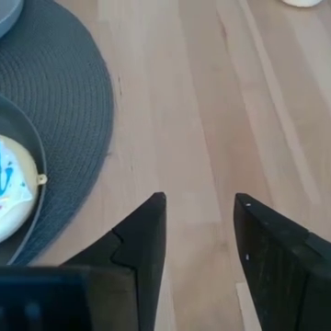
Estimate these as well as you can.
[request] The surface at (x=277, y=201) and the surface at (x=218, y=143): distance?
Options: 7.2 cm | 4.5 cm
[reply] 7.2 cm
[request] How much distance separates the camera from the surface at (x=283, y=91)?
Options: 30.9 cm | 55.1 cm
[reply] 30.9 cm
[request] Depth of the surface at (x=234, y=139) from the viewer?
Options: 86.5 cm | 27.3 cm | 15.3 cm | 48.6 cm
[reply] 27.3 cm
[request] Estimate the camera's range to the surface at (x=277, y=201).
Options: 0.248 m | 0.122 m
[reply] 0.248 m
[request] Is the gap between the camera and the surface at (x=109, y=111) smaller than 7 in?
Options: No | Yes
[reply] No
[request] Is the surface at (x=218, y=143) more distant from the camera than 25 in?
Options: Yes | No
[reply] No
